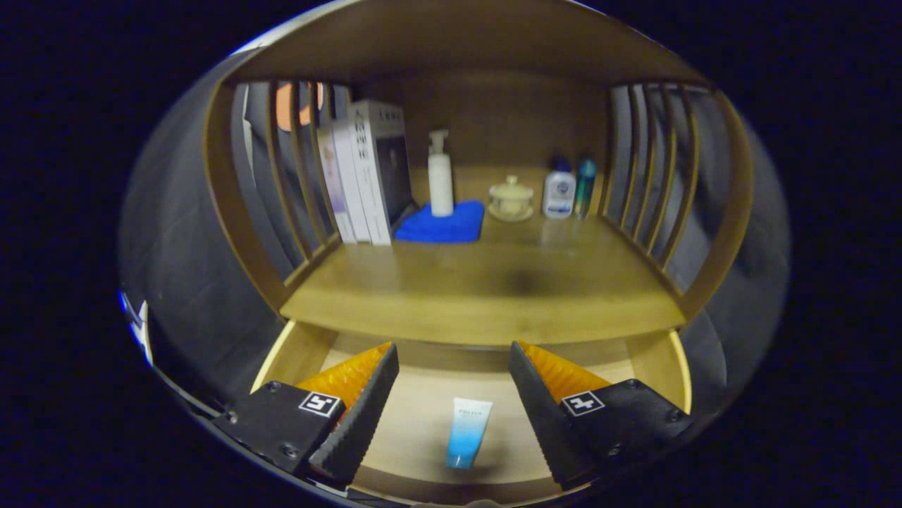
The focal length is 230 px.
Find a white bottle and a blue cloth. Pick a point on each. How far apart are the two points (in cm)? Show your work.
White bottle: pixel (440, 161), depth ≈ 38.5 cm
Blue cloth: pixel (424, 228), depth ≈ 36.9 cm
Gap across the image ≈ 15.1 cm
Depth gap = 38.5 − 36.9 = 1.6 cm
Total distance = √(gap across the image² + depth gap²) = √(15.1² + 1.6²) = 15.2 cm
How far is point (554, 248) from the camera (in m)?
0.317
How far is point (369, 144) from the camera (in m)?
0.272
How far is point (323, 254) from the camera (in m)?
0.335
